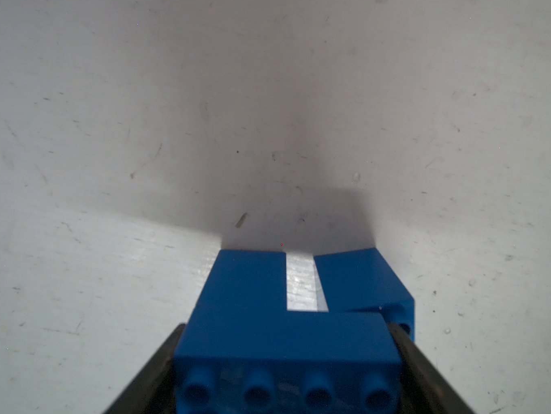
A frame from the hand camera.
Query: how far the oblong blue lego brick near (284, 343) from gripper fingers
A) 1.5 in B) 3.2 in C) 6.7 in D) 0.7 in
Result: D
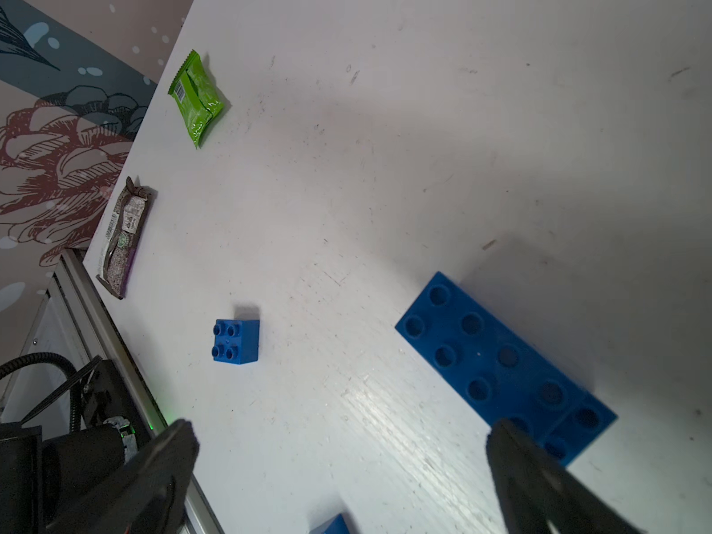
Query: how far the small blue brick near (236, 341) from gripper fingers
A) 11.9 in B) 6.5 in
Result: B
